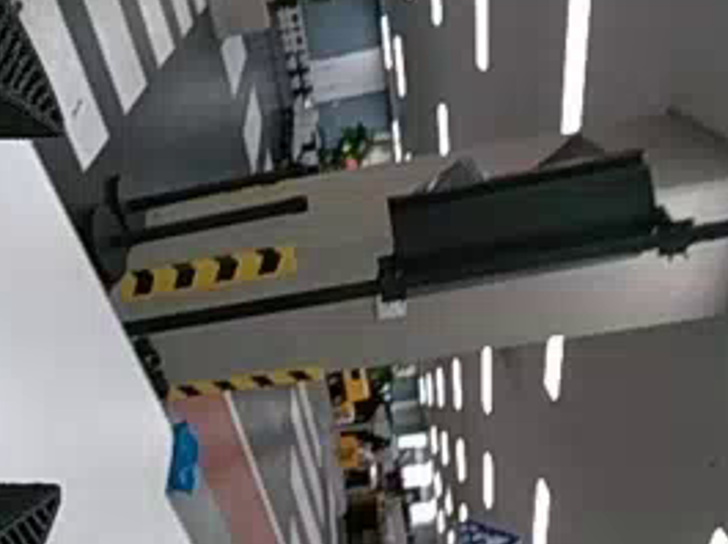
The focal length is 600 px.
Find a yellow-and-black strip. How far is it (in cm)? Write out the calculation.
Location: (262, 265)
Opposite edges: (123, 289), (296, 257)
Apparent size = √((296 − 123)² + (289 − 257)²) = 176 px
Actual size ≈ 77.1 cm
Depth = focal length × actual size / apparent size = 600 × 77.1 / 176 = 262.8 cm
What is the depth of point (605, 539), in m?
4.784
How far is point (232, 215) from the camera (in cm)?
244.4
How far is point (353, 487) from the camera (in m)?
11.628
